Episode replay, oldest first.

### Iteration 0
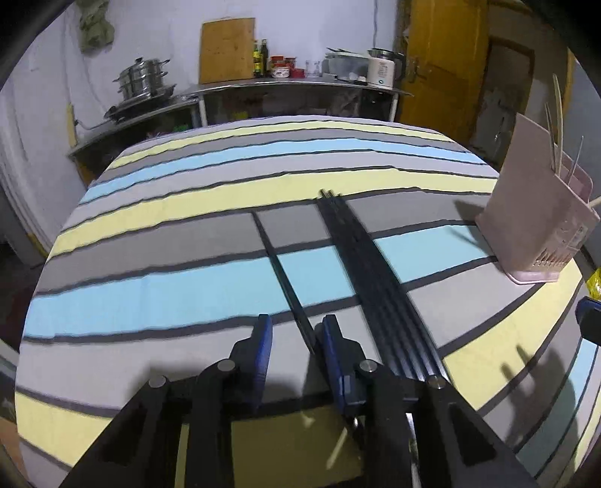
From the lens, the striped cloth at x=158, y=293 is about 136 millimetres away.
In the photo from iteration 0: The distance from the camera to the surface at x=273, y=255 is 160 millimetres.

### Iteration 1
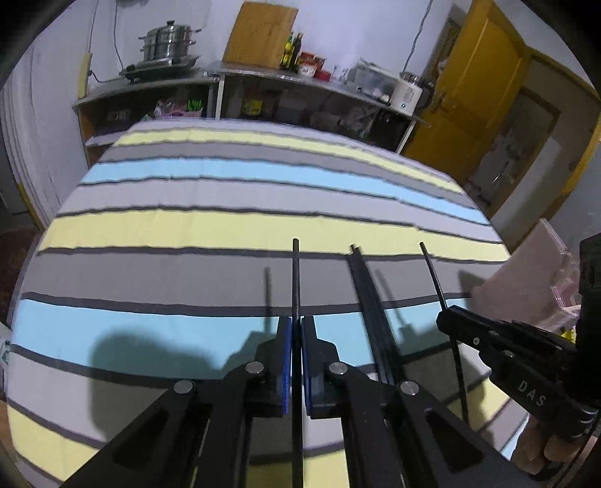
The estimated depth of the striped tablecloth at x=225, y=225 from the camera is 197 millimetres.
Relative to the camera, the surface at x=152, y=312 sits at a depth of 135 millimetres.
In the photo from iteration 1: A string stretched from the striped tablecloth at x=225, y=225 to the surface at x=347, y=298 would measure 124 millimetres.
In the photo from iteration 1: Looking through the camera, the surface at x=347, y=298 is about 184 millimetres away.
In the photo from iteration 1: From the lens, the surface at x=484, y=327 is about 112 millimetres away.
